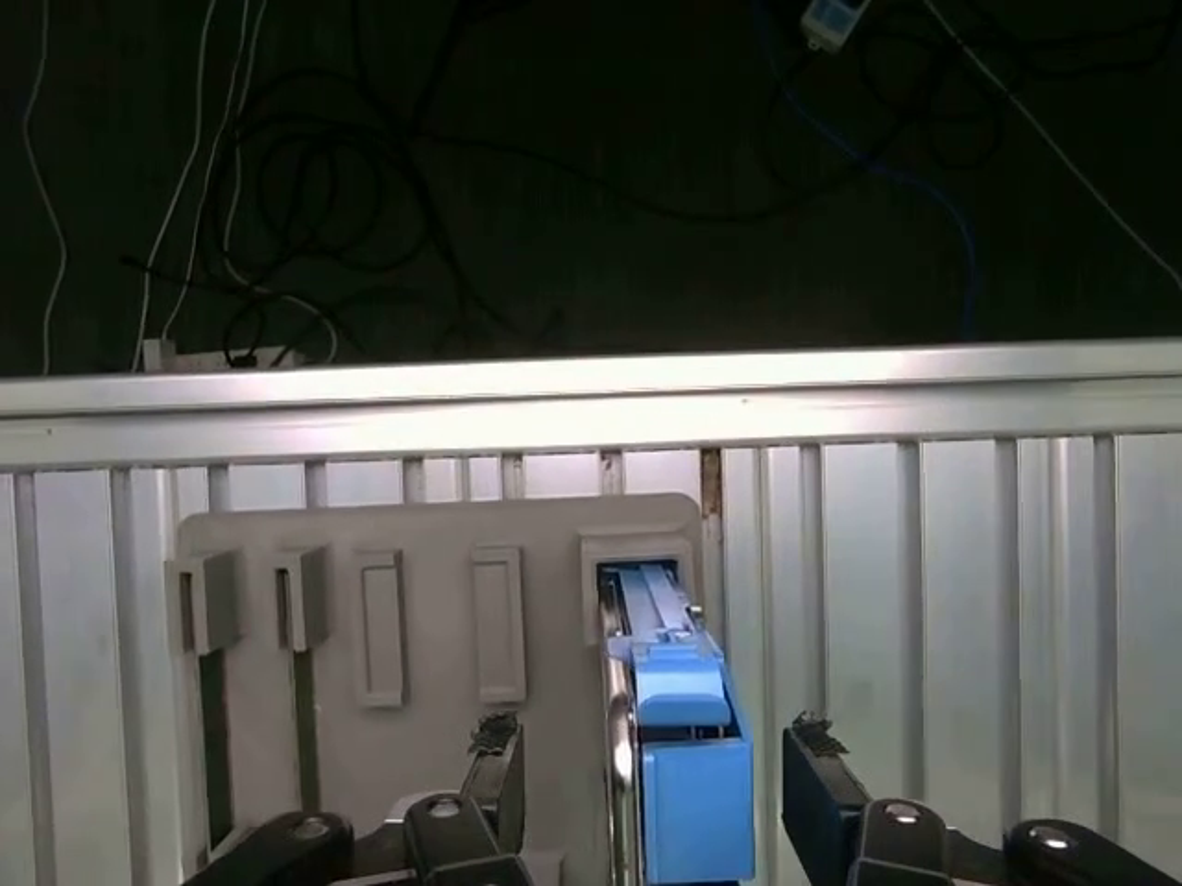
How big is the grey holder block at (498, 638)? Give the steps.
True size ≈ 5.9 cm
Opposite edges: (496, 546), (501, 701)
Apparent size = √((501 - 496)² + (701 - 546)²) = 155 px
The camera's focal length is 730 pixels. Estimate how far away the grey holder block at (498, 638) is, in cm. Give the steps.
Distance = focal length × true size / apparent size = 730 × 5.9 / 155 = 27.8 cm
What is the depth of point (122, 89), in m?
1.129
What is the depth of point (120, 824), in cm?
29.7
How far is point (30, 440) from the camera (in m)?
0.293
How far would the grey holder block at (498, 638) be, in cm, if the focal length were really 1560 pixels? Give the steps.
Distance = focal length × true size / apparent size = 1560 × 5.9 / 155 = 59.4 cm
